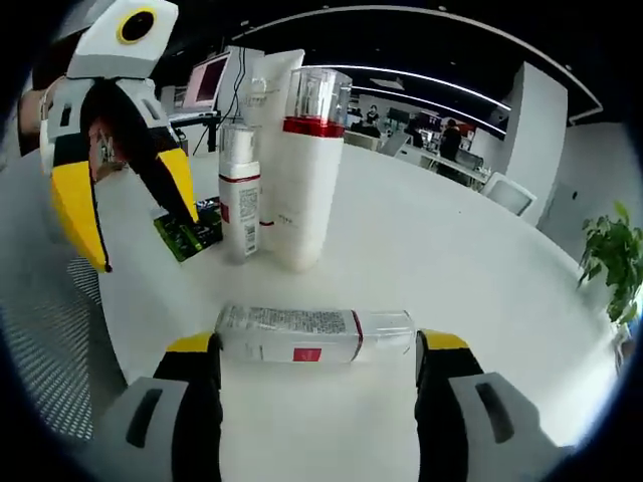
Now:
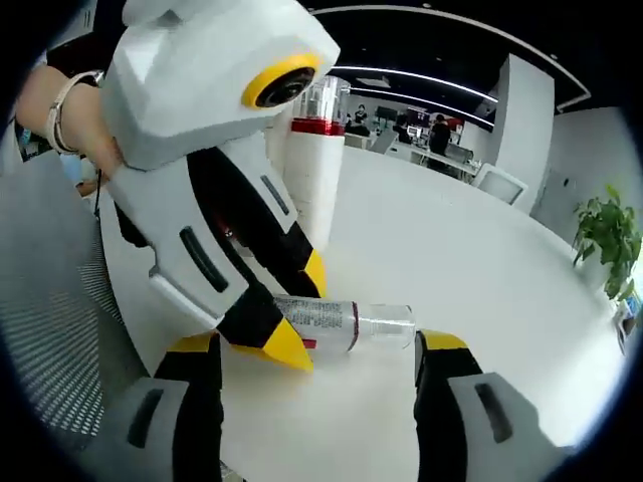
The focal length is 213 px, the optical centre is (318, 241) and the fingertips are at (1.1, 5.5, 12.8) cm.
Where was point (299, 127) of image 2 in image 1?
[292, 126]
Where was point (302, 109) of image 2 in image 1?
[297, 107]
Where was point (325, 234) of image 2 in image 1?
[318, 247]
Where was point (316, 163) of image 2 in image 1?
[311, 167]
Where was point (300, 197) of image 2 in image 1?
[292, 206]
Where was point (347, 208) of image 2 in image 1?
[348, 214]
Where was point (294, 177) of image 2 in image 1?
[287, 182]
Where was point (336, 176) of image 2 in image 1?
[332, 181]
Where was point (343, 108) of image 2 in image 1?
[342, 107]
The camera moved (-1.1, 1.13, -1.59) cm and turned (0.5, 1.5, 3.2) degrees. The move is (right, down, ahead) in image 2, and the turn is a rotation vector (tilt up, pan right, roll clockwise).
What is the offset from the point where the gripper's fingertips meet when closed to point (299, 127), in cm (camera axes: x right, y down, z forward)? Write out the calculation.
In image 1: (292, 126)
Lens distortion: too large to triangulate
Estimated depth ≈ 14.7 cm
Right of the camera ≈ -1.4 cm
Down from the camera ≈ -8.9 cm
Offset = (right, down, depth) - fingertips = (-1.4, -8.9, 14.7) - (1.1, 5.5, 12.8) = (-2.5, -14.4, 1.9) cm
Would closing now pinch that exact spot? no
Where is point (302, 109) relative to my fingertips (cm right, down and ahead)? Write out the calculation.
In image 1: (297, 107)
Lens distortion: too large to triangulate
Estimated depth ≈ 14.6 cm
Right of the camera ≈ -1.2 cm
Down from the camera ≈ -10.5 cm
Offset = (right, down, depth) - fingertips = (-1.2, -10.5, 14.6) - (1.1, 5.5, 12.8) = (-2.3, -16.0, 1.8) cm
Would closing now pinch that exact spot? no
